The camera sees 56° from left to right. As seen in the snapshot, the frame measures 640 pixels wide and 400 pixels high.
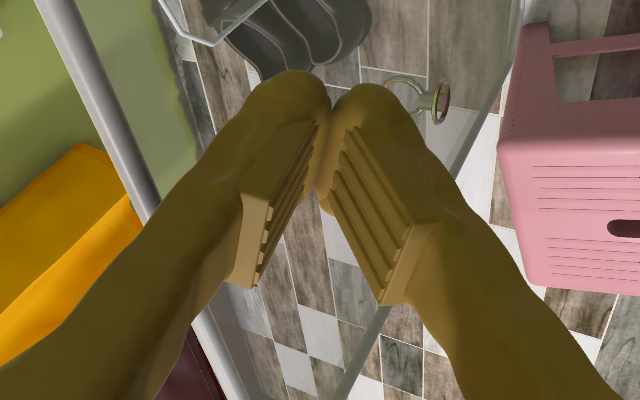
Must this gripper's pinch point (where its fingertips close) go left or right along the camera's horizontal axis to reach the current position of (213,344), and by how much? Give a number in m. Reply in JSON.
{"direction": "left", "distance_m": 0.025}

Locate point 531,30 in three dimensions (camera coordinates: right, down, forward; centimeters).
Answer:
(25.3, -20.3, 72.5)

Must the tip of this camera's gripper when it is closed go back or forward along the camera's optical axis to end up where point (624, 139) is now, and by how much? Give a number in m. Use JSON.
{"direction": "forward", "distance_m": 0.406}

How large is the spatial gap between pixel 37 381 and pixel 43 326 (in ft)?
2.822

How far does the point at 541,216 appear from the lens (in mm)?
634

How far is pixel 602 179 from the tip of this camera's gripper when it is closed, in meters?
0.511

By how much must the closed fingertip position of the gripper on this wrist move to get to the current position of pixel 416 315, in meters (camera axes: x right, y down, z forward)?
(0.198, 0.253, 1.108)

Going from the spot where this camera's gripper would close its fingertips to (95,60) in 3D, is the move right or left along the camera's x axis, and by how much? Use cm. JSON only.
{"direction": "left", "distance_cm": 3.5}

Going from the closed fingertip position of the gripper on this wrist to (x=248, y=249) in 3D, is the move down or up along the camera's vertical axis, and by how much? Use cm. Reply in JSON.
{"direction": "down", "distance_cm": 2.4}

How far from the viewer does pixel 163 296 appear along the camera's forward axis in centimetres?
7.8

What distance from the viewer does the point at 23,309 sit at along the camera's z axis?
0.802 metres

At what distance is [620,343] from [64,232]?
0.901 metres

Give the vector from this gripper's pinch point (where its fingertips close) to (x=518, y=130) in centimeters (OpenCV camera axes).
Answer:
(19.8, -5.4, 47.1)

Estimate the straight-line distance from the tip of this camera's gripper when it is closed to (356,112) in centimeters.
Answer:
1.8

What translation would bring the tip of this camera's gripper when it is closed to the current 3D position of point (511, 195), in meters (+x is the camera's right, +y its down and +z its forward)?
(0.201, 0.011, 0.500)

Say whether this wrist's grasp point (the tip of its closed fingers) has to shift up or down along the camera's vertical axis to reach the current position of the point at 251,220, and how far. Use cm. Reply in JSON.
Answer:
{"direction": "down", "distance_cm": 1.9}

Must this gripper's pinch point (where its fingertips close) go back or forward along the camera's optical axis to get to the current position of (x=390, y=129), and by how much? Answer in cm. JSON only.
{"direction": "back", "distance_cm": 1.8}

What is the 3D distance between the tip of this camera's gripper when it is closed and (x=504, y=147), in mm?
503

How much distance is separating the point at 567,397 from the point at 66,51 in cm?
8.5

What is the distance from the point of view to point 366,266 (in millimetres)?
114
